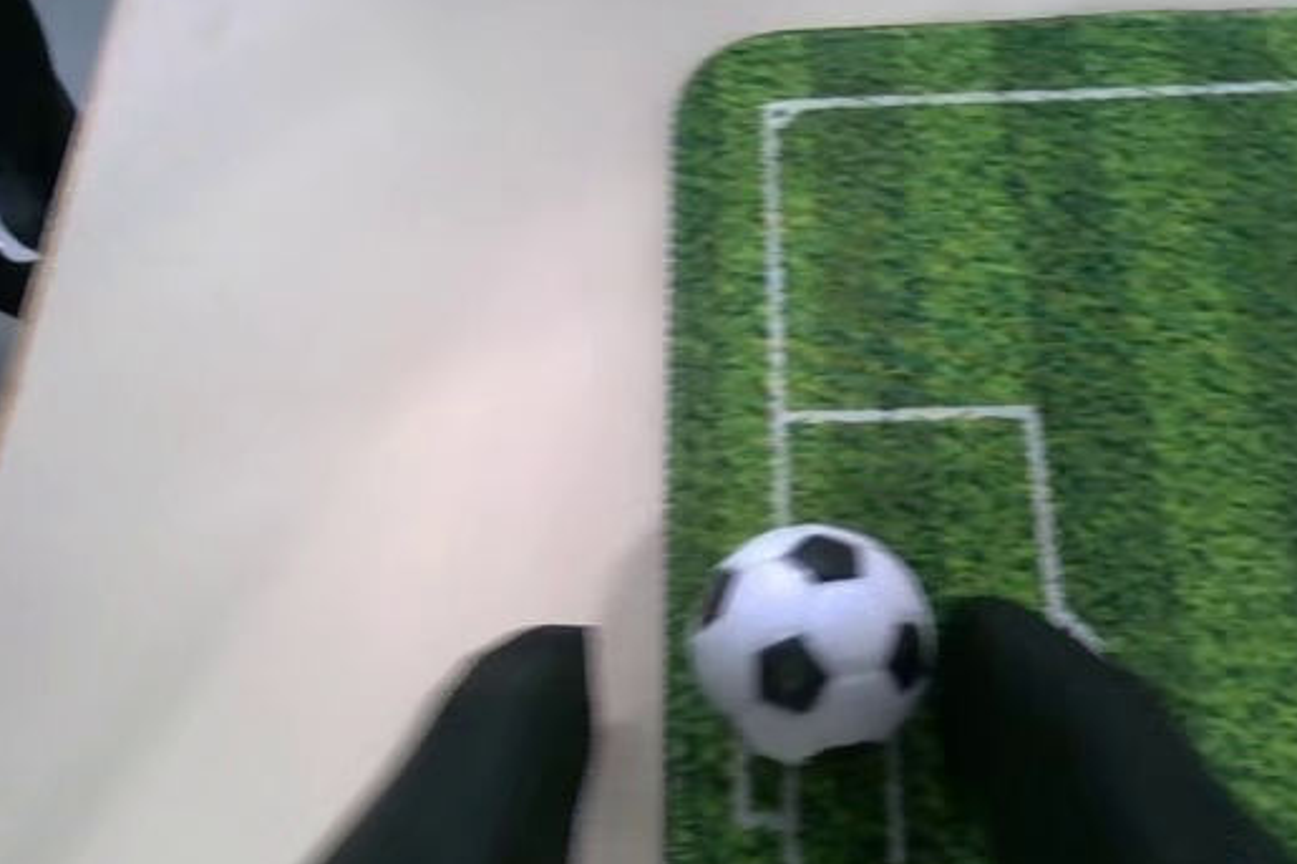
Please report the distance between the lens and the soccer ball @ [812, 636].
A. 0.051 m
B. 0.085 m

B.

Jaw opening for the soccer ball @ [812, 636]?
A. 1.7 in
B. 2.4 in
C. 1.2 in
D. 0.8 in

D.

